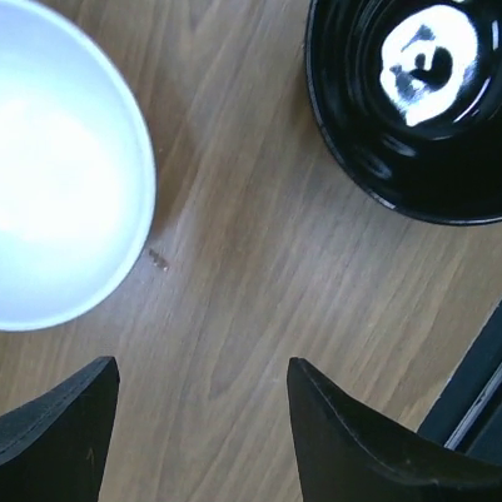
Under 20 centimeters from my fingertips to the black bowl at (467,112)? Reply YES or NO. -> YES
